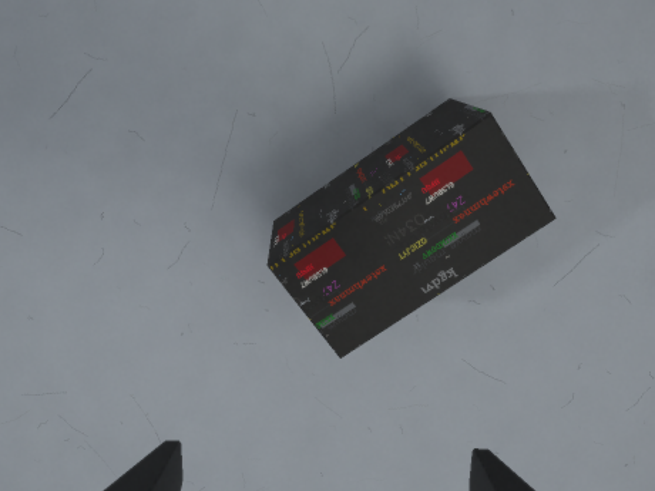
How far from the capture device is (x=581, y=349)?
0.293 m

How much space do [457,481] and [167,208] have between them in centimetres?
20.1

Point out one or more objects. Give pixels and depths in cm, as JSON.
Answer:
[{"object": "box", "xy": [405, 224], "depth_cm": 20.8}]

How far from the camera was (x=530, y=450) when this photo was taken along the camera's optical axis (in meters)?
0.310

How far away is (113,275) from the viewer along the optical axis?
0.887ft

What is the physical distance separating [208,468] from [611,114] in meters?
0.253

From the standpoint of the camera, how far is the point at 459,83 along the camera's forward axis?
0.821 feet

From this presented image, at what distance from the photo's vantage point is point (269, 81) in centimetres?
24.6

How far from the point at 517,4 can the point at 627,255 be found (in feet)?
0.411

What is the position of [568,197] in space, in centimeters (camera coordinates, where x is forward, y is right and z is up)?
(26.8, 10.8, 2.2)

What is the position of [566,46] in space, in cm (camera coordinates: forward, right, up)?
(24.7, 10.0, 8.3)

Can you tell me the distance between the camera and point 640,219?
0.897 feet

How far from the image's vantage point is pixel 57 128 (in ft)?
0.816

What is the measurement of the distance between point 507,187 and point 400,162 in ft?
0.124

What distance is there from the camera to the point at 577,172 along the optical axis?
265mm
